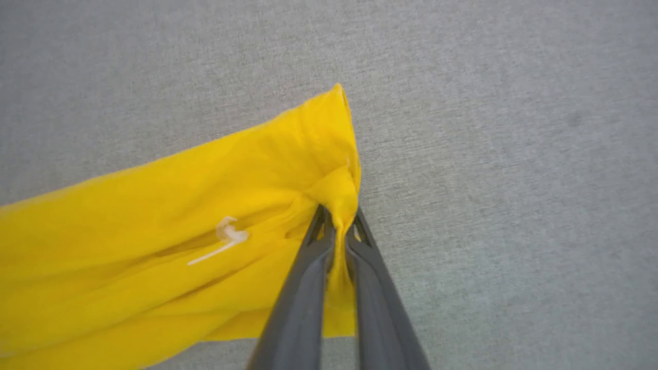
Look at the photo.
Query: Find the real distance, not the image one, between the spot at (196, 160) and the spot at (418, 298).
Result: 12.3 cm
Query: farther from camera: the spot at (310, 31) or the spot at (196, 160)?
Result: the spot at (310, 31)
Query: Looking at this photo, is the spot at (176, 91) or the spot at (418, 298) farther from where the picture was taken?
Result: the spot at (176, 91)
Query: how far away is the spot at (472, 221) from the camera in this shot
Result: 12.1 cm
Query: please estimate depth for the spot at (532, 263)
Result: 11.6 cm
